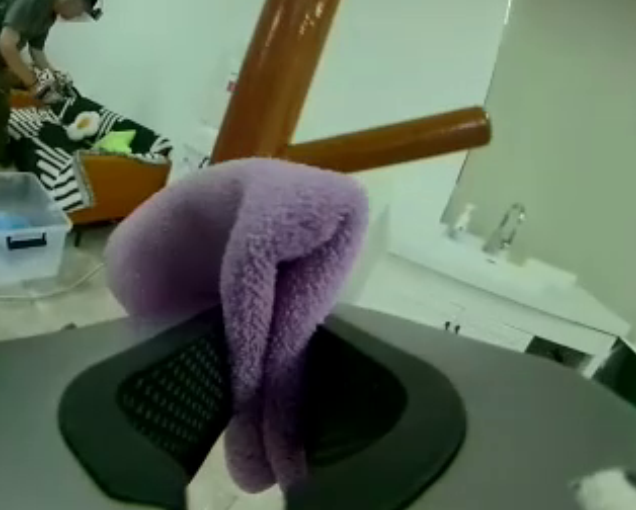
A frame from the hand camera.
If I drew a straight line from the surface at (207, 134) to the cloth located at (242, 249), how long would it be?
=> 1528 millimetres.
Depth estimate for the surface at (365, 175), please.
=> 1467 millimetres.
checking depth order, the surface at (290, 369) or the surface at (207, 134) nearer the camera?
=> The surface at (290, 369).
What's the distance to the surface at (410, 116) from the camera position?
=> 1328 millimetres.
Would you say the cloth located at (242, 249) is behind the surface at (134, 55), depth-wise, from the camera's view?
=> No.
